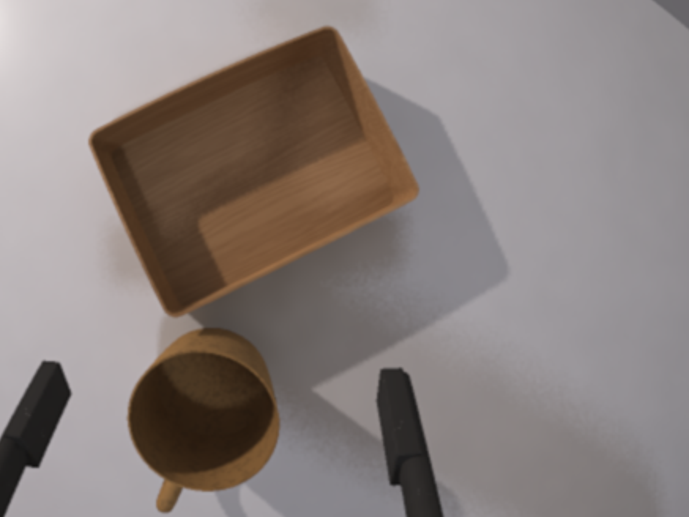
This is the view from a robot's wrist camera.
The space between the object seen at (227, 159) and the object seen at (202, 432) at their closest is 1.3 centimetres.
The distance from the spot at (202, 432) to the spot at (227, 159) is 17.4 centimetres.
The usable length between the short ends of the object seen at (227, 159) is 15.2 centimetres.
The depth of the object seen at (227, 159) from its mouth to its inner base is 4.4 centimetres.
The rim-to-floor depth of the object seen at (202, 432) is 7.5 centimetres.
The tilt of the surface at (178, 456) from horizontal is 90 deg.
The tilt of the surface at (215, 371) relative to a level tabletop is 0 deg.
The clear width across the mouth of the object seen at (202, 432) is 7.2 centimetres.
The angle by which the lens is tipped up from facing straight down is 11 deg.
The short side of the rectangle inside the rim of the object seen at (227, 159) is 10.9 centimetres.
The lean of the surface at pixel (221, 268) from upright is 90 deg.
